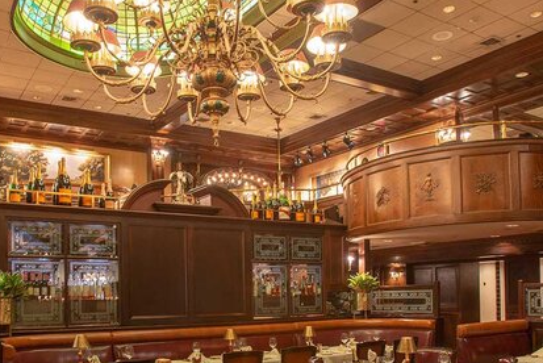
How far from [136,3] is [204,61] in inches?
48.1

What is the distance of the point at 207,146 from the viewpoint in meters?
15.4

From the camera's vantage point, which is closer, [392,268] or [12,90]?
[12,90]

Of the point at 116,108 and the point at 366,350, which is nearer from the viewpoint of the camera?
the point at 366,350

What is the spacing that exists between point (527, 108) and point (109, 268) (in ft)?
33.1

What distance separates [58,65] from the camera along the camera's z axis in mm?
10840

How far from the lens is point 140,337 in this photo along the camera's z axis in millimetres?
6942

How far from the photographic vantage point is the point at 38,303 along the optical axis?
7.32 metres

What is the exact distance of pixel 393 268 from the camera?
14.9 meters

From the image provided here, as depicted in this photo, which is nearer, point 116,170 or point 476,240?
point 476,240

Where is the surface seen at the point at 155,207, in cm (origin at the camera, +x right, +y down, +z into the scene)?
(-169, 38, 841)

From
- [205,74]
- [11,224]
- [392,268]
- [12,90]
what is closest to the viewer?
[205,74]

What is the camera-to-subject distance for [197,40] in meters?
5.68

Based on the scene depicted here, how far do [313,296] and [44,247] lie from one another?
4.54m

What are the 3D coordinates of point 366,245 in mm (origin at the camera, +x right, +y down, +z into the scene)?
(1880, 1287, 11535)

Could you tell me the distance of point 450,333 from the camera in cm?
1263

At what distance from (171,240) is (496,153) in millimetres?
5207

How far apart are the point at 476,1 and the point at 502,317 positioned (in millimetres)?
7309

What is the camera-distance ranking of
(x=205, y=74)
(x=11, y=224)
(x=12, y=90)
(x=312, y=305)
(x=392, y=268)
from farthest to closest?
1. (x=392, y=268)
2. (x=12, y=90)
3. (x=312, y=305)
4. (x=11, y=224)
5. (x=205, y=74)

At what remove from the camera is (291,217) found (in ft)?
33.5

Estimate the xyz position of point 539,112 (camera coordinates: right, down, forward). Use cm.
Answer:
(632, -159, 1408)

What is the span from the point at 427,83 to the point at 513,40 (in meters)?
2.09

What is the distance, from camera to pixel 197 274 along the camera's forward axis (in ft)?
27.9
